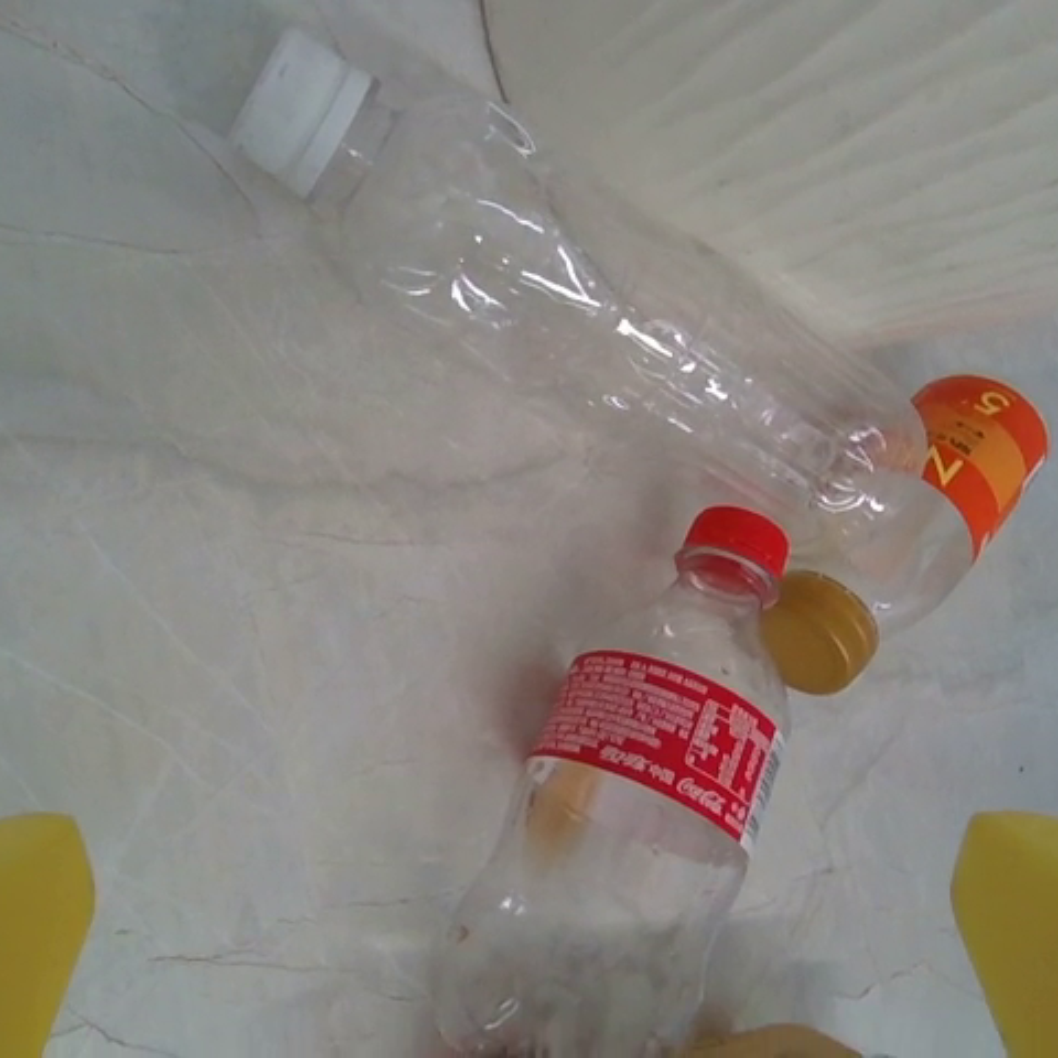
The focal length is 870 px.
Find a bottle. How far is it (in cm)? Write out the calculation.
Pixel: (578, 942)
Edges: (533, 756), (755, 834)
Size in the image = sqrt((755 - 533)**2 + (834 - 756)**2) = 235 px
True size ~ 5.7 cm
Depth = focal length * true size / size in the image = 870 * 5.7 / 235 = 21.1 cm
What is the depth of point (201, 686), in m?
0.191
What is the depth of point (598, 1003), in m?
0.189
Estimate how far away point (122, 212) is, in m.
0.190
